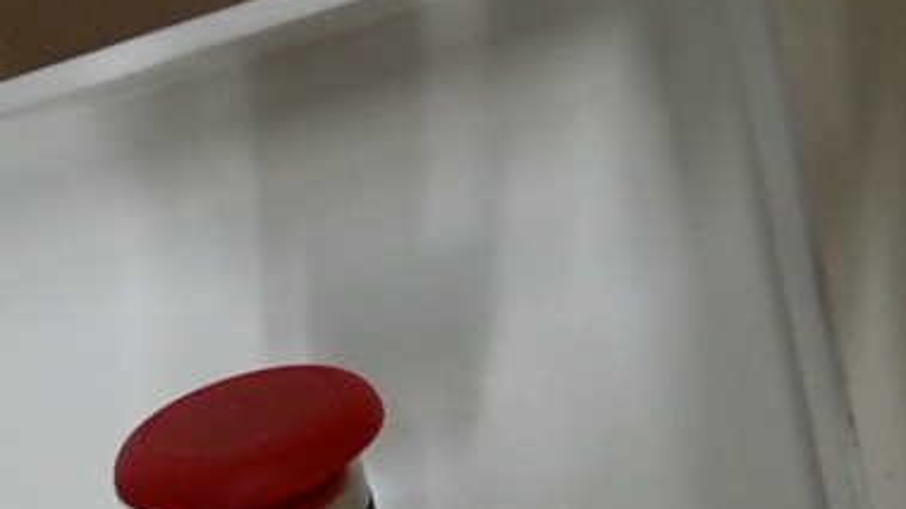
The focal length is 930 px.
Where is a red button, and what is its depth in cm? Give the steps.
Position in the image: (252, 452)
Edge pixels: (118, 492), (384, 414)
Span in the image = sqrt((384 - 118)**2 + (492 - 414)**2) = 277 px
True span ~ 4.0 cm
Depth = focal length * true span / span in the image = 930 * 4.0 / 277 = 13.4 cm
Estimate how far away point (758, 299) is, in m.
0.211
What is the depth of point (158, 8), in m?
0.345
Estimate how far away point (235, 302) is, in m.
0.209
